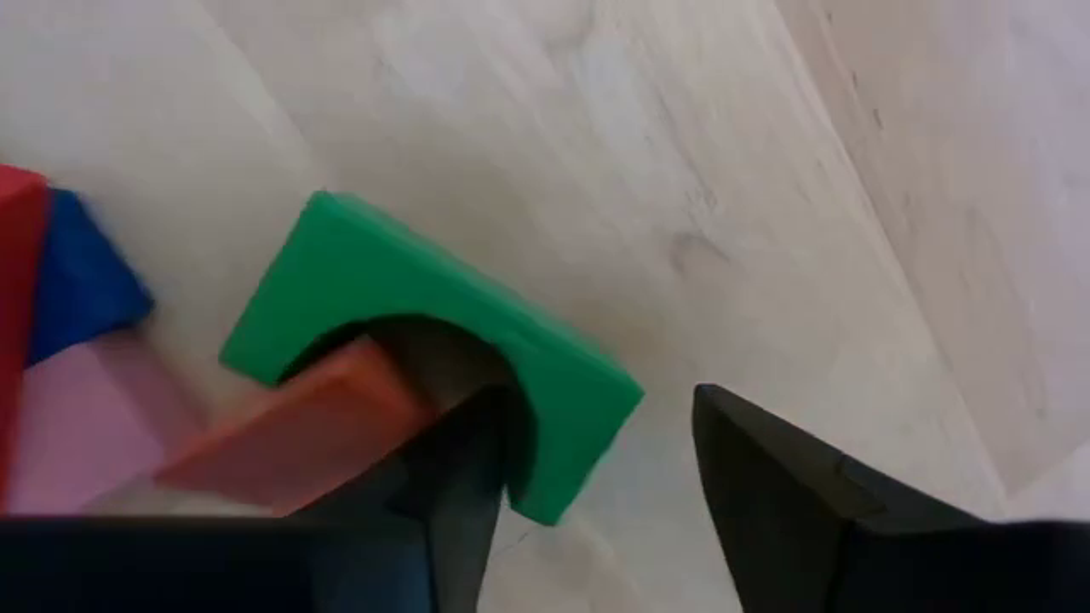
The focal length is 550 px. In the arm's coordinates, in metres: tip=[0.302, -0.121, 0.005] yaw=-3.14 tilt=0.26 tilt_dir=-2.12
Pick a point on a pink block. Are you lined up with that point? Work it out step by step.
Pink block: at (75, 426)
Where the gripper would land: (601, 402)
Error right in the image: about -0.092 m
Error up in the image: about 0.001 m
Image right, in the arm's axes = (cos(yaw), sin(yaw)) = (cos(-3.14), sin(-3.14)) = (-1.000, -0.002)
Image up, in the arm's axes = (-sin(yaw), cos(yaw)) = (0.002, -1.000)
Move = error right * image right + error up * image up = -0.092 * (-1.000, -0.002) + 0.001 * (0.002, -1.000) = (0.092, -0.001) m
Goal = tip + move = (0.302, -0.121) + (0.092, -0.001) = (0.394, -0.122) m
Length of the move = sqrt(0.092^2 + (-0.001)^2) = 0.092 m
Lined up (within 0.02 m)? 0.092 >= 0.02, so no
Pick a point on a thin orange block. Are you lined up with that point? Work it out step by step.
Thin orange block: at (290, 436)
Where the gripper would land: (601, 402)
Error right in the image: about -0.054 m
Error up in the image: about 0.000 m
Image right, in the arm's axes = (cos(yaw), sin(yaw)) = (cos(-3.14), sin(-3.14)) = (-1.000, -0.002)
Image up, in the arm's axes = (-sin(yaw), cos(yaw)) = (0.002, -1.000)
Move = error right * image right + error up * image up = -0.054 * (-1.000, -0.002) + 0.000 * (0.002, -1.000) = (0.054, 0.000) m
Goal = tip + move = (0.302, -0.121) + (0.054, 0.000) = (0.356, -0.121) m
Length of the move = sqrt(0.054^2 + 0.000^2) = 0.054 m
Lined up (within 0.02 m)? 0.054 >= 0.02, so no
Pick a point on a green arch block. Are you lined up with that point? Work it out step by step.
Green arch block: at (435, 351)
Where the gripper would land: (601, 402)
Error right in the image: about -0.033 m
Error up in the image: about 0.009 m
Image right, in the arm's axes = (cos(yaw), sin(yaw)) = (cos(-3.14), sin(-3.14)) = (-1.000, -0.002)
Image up, in the arm's axes = (-sin(yaw), cos(yaw)) = (0.002, -1.000)
Move = error right * image right + error up * image up = -0.033 * (-1.000, -0.002) + 0.009 * (0.002, -1.000) = (0.033, -0.009) m
Goal = tip + move = (0.302, -0.121) + (0.033, -0.009) = (0.335, -0.130) m
Length of the move = sqrt(0.033^2 + (-0.009)^2) = 0.034 m
Lined up (within 0.02 m)? 0.034 >= 0.02, so no
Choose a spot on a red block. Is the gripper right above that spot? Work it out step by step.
Red block: at (14, 309)
Where the gripper would land: (601, 402)
Error right in the image: about -0.092 m
Error up in the image: about 0.022 m
Image right, in the arm's axes = (cos(yaw), sin(yaw)) = (cos(-3.14), sin(-3.14)) = (-1.000, -0.002)
Image up, in the arm's axes = (-sin(yaw), cos(yaw)) = (0.002, -1.000)
Move = error right * image right + error up * image up = -0.092 * (-1.000, -0.002) + 0.022 * (0.002, -1.000) = (0.092, -0.022) m
Goal = tip + move = (0.302, -0.121) + (0.092, -0.022) = (0.394, -0.143) m
Length of the move = sqrt(0.092^2 + (-0.022)^2) = 0.095 m
Lined up (within 0.02 m)? 0.095 >= 0.02, so no
